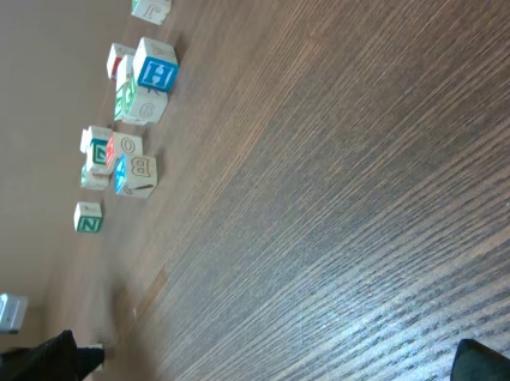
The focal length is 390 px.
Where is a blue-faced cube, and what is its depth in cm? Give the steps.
Position in the image: (155, 61)
Endpoints: (149, 87), (162, 43)
Apparent size = sqrt((162 - 149)^2 + (87 - 43)^2) = 46 px
True size ≈ 4.0 cm
Depth = focal length * true size / apparent size = 390 * 4.0 / 46 = 33.9 cm
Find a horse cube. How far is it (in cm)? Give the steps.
Position in the image: (133, 175)
Endpoints: (115, 176), (156, 176)
Apparent size = 156 - 115 = 41 px
True size ≈ 3.6 cm
Depth = focal length * true size / apparent size = 390 * 3.6 / 41 = 34.2 cm
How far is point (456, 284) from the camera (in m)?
0.123
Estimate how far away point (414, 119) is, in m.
0.141
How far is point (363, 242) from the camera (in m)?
0.156
